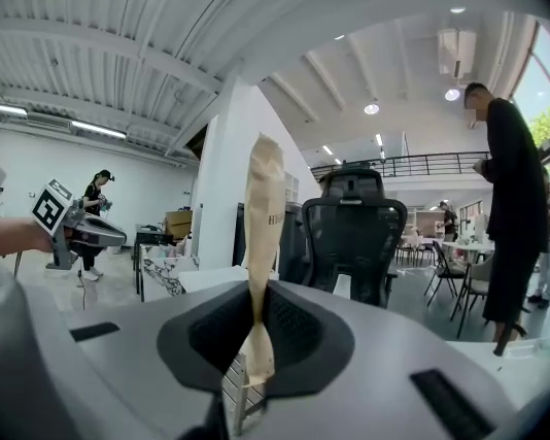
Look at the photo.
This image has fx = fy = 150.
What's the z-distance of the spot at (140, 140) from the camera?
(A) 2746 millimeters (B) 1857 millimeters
(A)
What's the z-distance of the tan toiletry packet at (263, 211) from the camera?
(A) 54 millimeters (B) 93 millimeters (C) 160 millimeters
(B)
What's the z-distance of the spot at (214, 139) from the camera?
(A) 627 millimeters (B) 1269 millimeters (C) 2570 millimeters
(B)
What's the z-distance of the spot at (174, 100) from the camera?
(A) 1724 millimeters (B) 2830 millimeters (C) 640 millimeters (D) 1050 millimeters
(A)
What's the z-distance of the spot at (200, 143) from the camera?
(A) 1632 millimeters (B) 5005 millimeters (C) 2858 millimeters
(C)
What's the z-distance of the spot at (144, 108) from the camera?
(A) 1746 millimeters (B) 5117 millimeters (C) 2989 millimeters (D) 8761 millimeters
(A)
